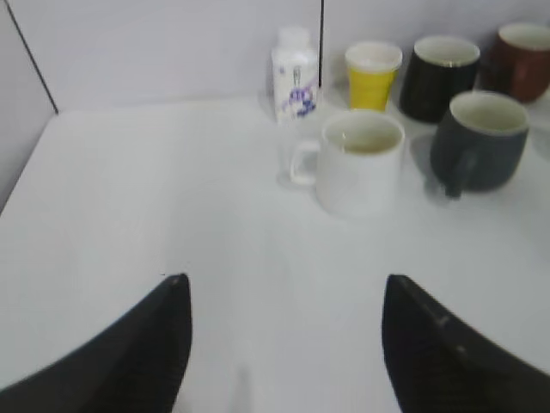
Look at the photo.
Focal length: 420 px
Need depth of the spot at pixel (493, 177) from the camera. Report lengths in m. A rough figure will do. Around 0.45 meters
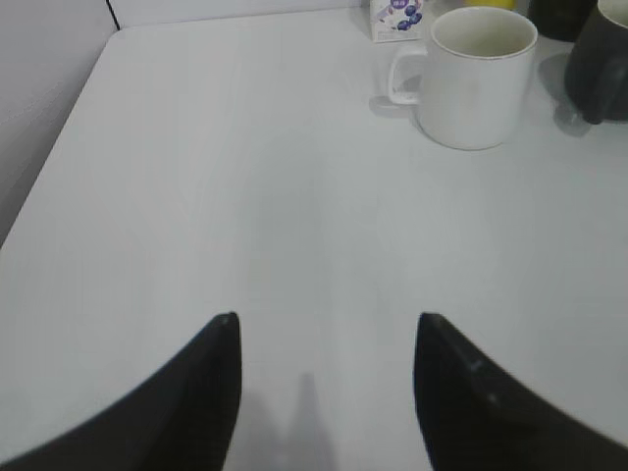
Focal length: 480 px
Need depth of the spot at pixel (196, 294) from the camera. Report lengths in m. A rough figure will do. Around 0.34 meters
